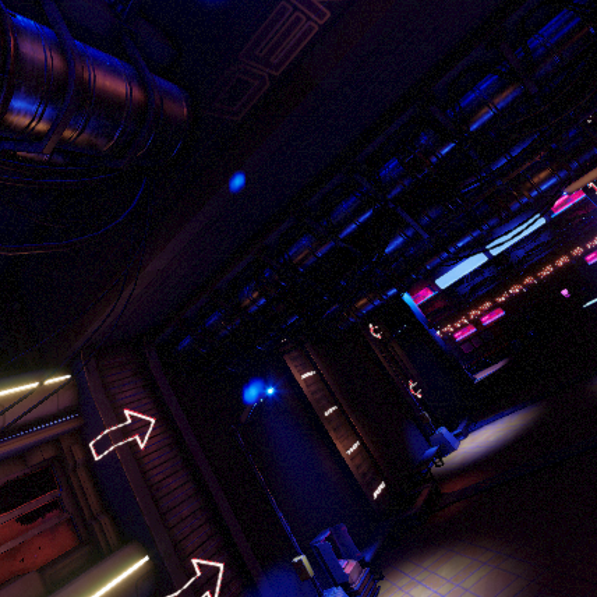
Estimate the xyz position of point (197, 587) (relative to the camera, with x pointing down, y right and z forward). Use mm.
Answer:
(6641, -2403, 10509)

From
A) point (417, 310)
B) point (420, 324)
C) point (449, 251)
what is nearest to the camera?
point (449, 251)

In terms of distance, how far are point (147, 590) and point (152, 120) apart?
9.88 m

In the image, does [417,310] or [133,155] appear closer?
[133,155]

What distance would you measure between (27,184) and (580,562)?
12419 mm

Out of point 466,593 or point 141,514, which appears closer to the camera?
point 141,514

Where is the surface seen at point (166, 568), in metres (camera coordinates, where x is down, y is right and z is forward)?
(5.95, -2.98, 9.98)

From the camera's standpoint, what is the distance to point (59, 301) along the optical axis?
10.8 meters

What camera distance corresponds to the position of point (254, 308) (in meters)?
12.9

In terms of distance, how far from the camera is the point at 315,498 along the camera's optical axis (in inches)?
617

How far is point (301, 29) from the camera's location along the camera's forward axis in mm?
7107

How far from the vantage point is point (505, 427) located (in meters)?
21.9

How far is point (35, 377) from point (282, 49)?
364 inches

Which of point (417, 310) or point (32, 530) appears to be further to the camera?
point (417, 310)

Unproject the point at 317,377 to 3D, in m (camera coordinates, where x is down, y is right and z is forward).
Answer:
(3.36, 0.68, 19.90)

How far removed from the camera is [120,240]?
954cm

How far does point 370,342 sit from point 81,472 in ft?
58.4

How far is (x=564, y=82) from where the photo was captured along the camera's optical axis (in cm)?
979

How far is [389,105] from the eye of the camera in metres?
9.04

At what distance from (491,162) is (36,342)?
39.8 feet

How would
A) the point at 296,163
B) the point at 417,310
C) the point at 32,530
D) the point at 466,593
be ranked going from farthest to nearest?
1. the point at 417,310
2. the point at 466,593
3. the point at 32,530
4. the point at 296,163

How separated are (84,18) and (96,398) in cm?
840

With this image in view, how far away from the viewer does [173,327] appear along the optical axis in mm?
12786
